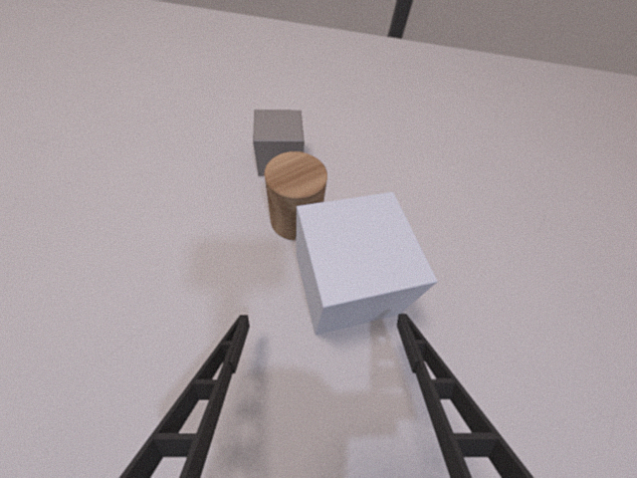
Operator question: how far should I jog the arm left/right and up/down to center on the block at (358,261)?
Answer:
1.8 centimetres to the right, 3.3 centimetres up
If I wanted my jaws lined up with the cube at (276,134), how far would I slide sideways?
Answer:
3.7 centimetres to the left
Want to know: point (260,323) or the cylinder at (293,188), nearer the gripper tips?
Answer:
point (260,323)
